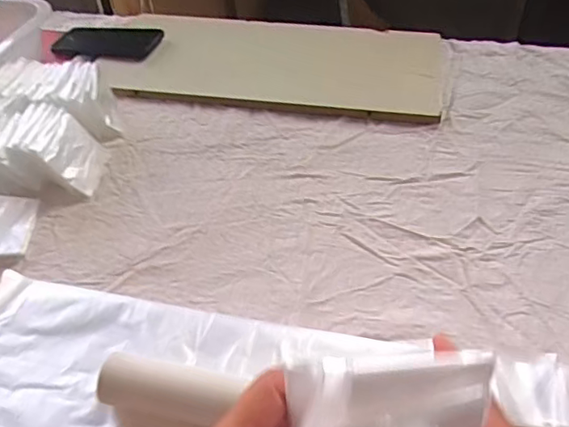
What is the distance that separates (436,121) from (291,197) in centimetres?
22.9

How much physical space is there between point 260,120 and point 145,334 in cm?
34.4

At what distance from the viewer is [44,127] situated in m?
0.615

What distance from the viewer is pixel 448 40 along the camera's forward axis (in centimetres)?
84.5

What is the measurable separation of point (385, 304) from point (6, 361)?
1.077 ft

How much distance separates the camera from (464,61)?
798 millimetres

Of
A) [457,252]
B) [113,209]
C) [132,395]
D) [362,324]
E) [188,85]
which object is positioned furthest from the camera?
[188,85]

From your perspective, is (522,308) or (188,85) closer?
(522,308)

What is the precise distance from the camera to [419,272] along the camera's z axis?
52.3 cm

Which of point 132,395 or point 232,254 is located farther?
point 232,254

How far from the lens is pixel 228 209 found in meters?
0.589

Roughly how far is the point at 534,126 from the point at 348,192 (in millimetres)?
266

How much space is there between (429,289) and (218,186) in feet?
0.838

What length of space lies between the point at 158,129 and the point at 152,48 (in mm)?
188

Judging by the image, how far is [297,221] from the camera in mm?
576

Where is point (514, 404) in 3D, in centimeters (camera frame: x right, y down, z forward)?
(17.0, 14.1, 40.6)

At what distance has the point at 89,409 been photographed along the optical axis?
0.424 metres

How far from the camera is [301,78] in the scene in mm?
818

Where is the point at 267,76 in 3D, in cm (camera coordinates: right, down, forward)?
(-2.6, -20.5, 82.2)

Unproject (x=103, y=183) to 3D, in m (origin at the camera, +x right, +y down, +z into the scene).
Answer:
(-0.206, -0.034, 0.624)

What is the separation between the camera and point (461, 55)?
81.4cm

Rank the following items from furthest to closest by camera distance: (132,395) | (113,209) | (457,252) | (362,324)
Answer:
(113,209)
(457,252)
(362,324)
(132,395)

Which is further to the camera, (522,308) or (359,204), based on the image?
(359,204)
